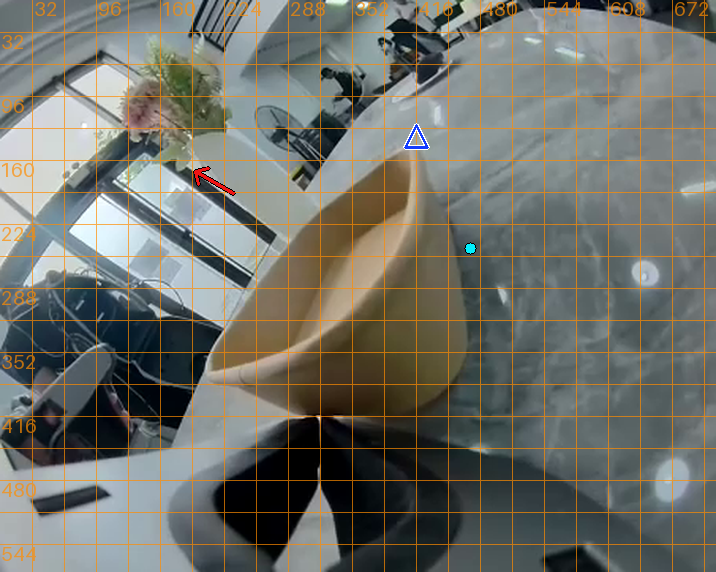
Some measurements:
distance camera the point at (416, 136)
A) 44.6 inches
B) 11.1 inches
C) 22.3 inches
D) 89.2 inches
B) 11.1 inches
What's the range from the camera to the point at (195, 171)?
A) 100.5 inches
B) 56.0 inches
A) 100.5 inches
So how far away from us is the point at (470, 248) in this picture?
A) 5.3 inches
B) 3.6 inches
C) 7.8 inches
A) 5.3 inches
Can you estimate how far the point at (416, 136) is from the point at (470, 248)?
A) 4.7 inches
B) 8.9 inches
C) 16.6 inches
B) 8.9 inches
